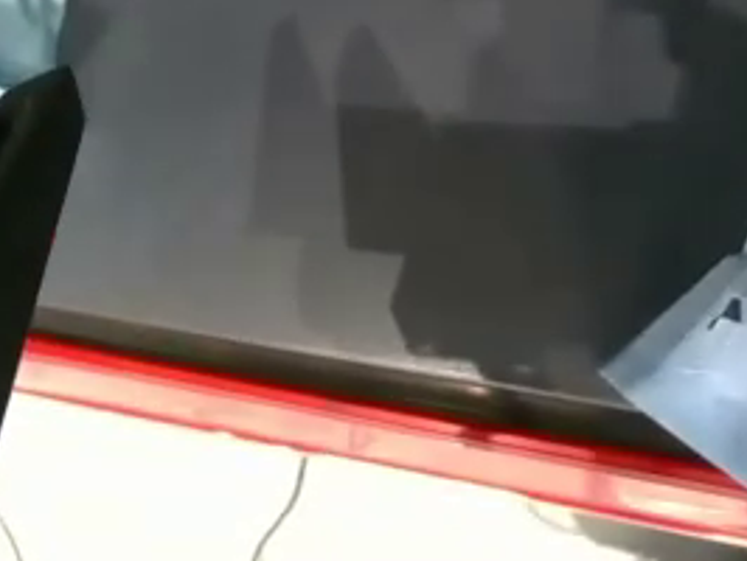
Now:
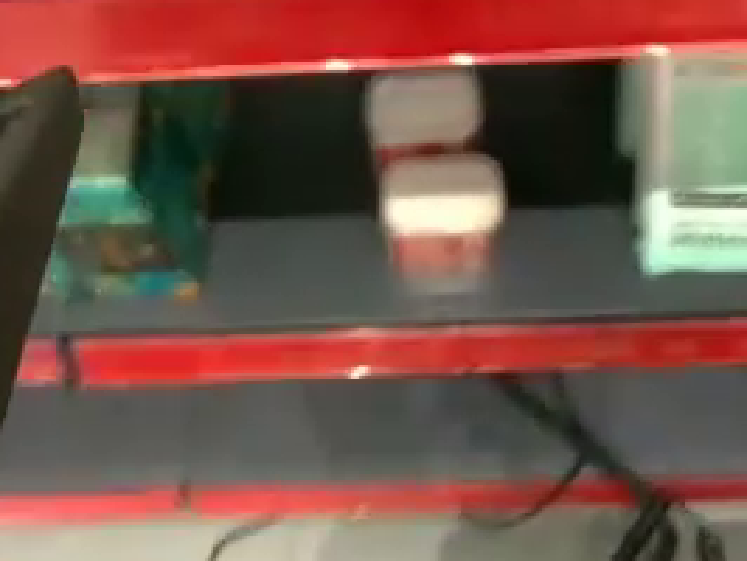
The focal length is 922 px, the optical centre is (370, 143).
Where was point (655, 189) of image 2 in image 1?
out of view
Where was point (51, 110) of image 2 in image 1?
on the gripper
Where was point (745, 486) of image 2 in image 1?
out of view
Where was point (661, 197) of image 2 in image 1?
out of view
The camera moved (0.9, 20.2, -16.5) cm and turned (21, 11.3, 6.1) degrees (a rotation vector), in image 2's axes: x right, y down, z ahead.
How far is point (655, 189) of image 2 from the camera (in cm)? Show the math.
Same point in image 1: out of view, so can't triangulate
Depth ~ 67.0 cm
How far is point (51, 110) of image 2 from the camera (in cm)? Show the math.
Same point in image 1: it moves with the camera, so can't triangulate
Depth ~ 12.1 cm
